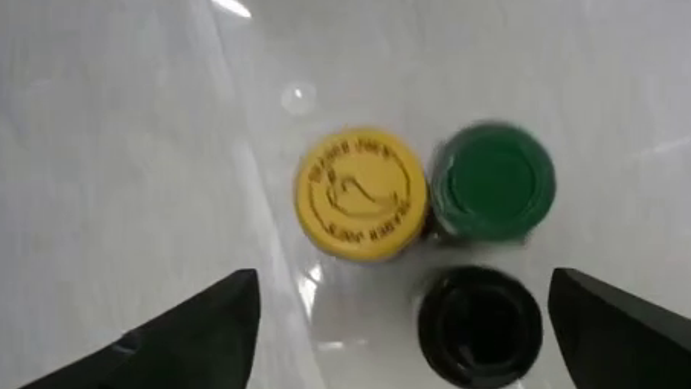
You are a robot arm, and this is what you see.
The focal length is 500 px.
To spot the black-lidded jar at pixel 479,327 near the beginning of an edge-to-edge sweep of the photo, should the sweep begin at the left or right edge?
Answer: right
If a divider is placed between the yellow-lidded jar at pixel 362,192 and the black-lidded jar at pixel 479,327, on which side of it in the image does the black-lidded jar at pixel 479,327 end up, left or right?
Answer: right
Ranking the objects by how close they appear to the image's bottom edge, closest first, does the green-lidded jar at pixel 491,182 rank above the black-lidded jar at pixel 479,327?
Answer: no
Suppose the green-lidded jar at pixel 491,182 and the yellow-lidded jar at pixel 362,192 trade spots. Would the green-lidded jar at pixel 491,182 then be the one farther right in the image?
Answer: no
